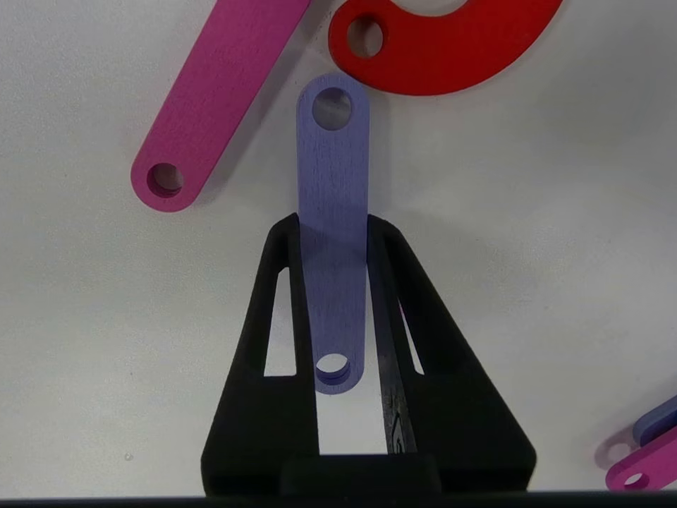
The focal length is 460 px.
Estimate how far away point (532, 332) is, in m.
0.151
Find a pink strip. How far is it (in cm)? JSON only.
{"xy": [251, 25], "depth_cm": 10.7}
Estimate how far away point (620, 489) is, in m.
0.167
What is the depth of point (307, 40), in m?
0.113
